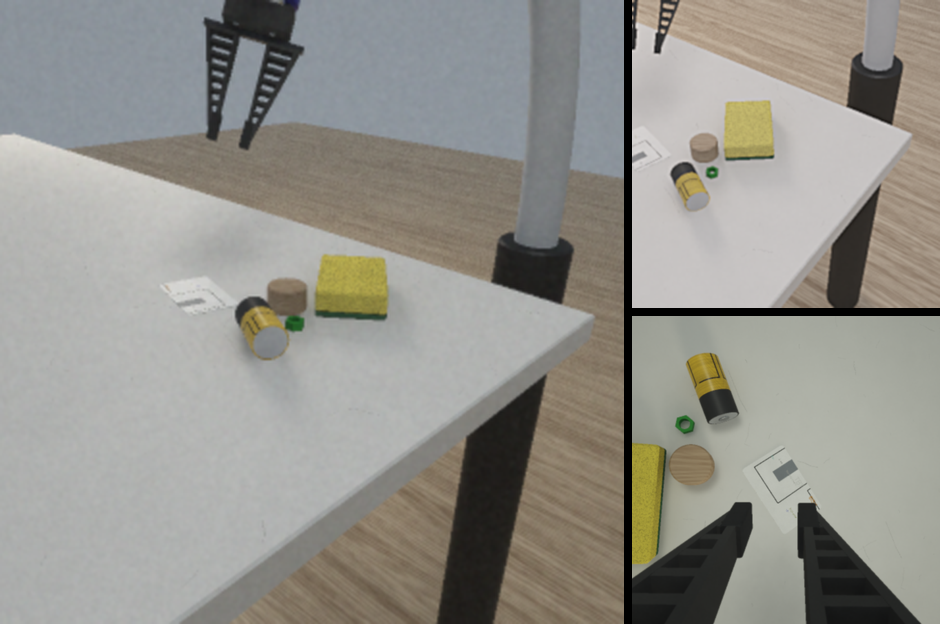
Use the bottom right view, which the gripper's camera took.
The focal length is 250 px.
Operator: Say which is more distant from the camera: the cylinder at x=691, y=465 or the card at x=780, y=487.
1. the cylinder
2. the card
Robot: 2. the card
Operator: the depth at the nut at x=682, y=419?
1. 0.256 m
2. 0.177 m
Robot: 1. 0.256 m
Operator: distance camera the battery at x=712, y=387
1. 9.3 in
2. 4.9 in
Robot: 1. 9.3 in
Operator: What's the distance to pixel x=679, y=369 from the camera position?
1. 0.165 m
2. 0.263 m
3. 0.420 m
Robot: 2. 0.263 m
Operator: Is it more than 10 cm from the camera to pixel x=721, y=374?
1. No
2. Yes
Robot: 2. Yes
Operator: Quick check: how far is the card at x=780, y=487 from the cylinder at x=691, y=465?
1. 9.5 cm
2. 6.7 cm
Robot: 1. 9.5 cm
